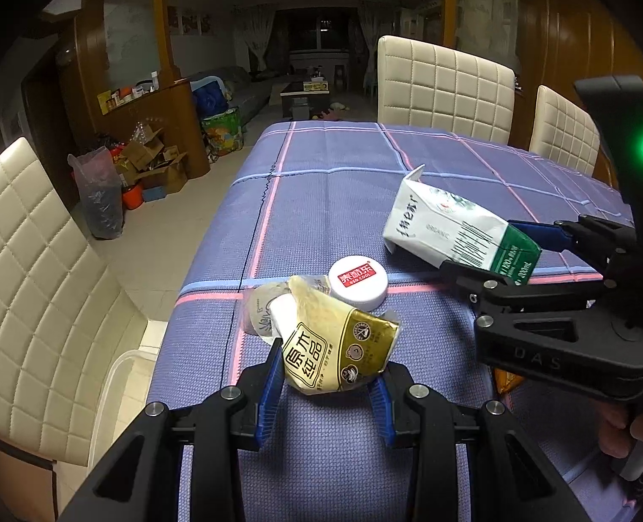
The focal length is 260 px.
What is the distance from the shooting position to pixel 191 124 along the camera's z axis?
167.1cm

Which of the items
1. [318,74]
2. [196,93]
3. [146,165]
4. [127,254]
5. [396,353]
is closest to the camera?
[396,353]

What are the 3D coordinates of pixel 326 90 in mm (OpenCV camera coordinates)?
(51, -2040, 2607)

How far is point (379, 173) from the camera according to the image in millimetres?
281

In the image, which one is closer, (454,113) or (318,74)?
(454,113)

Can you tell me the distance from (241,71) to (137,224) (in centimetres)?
444.6

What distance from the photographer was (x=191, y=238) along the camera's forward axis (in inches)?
55.77

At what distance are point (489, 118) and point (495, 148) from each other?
0.221 metres

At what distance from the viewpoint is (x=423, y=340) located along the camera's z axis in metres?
0.141

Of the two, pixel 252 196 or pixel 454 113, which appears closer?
pixel 252 196

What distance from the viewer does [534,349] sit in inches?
2.51

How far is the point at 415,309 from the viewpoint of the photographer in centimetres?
15.6

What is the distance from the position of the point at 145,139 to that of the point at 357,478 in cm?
218.6

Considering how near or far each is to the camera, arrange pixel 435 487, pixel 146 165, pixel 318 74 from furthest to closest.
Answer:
pixel 318 74 → pixel 146 165 → pixel 435 487

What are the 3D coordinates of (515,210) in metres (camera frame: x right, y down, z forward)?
(0.227, -0.063, 0.239)

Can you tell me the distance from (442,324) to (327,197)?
0.157m

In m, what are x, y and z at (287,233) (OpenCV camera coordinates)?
(-0.027, -0.022, 0.210)

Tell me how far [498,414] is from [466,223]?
112 millimetres

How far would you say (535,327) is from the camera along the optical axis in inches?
2.66

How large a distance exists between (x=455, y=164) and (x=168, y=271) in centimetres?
139.4

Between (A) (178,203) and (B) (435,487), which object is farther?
(A) (178,203)

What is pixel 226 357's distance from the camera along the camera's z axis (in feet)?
0.448

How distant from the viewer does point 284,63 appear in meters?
4.379
